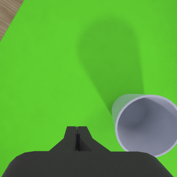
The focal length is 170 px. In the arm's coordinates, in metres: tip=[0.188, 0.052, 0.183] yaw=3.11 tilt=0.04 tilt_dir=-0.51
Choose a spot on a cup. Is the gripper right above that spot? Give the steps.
Cup: at (146, 123)
Spot straight below the gripper: (76, 96)
Gap right in the picture: about 0.125 m
Gap up in the picture: about -0.042 m
Picture right, in the arm's axes = (cos(yaw), sin(yaw)) = (cos(3.11), sin(3.11)) = (-1.000, 0.032)
Picture up, in the arm's axes = (-sin(yaw), cos(yaw)) = (-0.032, -1.000)
Move = gap right * picture right + gap up * picture up = 0.125 * (-1.000, 0.032) + (-0.042) * (-0.032, -1.000) = (-0.124, 0.046) m
New position = tip + move = (0.188, 0.052) + (-0.124, 0.046) = (0.064, 0.098) m
Length of the move = sqrt((-0.124)^2 + 0.046^2) = 0.132 m
Lined up (within 0.02 m)? 0.132 >= 0.02, so no
